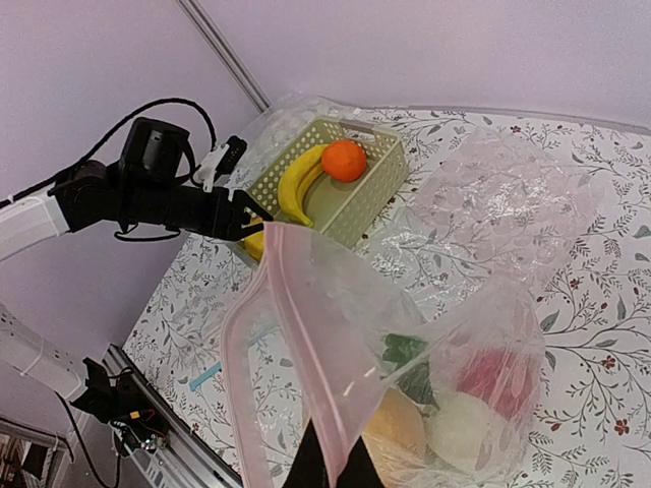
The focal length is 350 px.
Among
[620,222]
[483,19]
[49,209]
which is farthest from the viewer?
[483,19]

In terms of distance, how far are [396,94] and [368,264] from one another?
38.6cm

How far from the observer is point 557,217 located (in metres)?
0.398

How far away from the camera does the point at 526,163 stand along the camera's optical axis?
46.5 centimetres

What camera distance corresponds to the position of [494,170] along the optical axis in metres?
0.484

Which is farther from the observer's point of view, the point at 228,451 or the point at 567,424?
the point at 228,451

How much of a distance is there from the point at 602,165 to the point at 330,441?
550 millimetres

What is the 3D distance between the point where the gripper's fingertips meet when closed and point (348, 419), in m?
0.015

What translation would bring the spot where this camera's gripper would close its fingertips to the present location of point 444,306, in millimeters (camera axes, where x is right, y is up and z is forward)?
(145, -28, 320)

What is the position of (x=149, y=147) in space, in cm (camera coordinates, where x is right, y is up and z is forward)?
(-19.9, 10.5, 34.2)

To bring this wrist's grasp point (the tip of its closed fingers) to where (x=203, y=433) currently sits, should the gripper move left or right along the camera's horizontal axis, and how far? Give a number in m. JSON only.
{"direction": "left", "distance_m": 0.192}

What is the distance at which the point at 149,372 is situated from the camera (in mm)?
579

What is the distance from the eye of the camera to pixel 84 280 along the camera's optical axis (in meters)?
0.618

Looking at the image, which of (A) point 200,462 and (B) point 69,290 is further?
(B) point 69,290

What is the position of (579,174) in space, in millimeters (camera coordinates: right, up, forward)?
(371, 100, 411)

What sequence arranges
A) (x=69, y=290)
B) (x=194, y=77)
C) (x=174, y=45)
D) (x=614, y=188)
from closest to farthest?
(x=614, y=188), (x=69, y=290), (x=174, y=45), (x=194, y=77)

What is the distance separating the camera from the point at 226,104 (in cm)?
81.7

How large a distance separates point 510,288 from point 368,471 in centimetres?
38.3

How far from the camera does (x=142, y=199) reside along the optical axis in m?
0.364

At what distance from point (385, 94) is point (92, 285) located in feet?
2.475

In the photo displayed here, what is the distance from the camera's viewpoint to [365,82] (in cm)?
67.8

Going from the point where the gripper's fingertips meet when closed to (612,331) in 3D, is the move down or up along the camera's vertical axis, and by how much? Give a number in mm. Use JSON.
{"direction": "down", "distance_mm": 50}

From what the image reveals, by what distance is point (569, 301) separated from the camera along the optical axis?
33.9cm

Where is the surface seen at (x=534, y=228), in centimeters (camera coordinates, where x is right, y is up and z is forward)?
(27.7, 1.9, 40.7)

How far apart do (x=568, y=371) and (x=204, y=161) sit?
0.529 m

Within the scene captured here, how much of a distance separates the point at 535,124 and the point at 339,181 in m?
0.365

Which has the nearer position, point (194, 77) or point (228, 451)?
point (228, 451)
